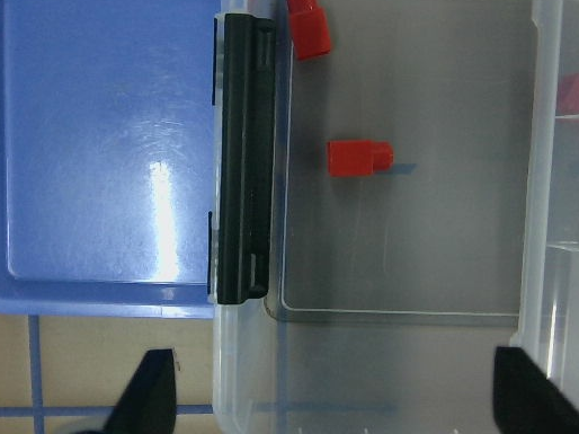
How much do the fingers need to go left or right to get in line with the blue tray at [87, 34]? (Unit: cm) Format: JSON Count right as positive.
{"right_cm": -20.5}
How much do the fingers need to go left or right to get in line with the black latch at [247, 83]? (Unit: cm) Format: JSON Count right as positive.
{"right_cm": -4.3}
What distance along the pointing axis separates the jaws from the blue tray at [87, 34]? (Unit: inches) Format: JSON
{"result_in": 13.2}
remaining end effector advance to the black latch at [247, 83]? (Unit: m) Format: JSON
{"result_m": 0.167}
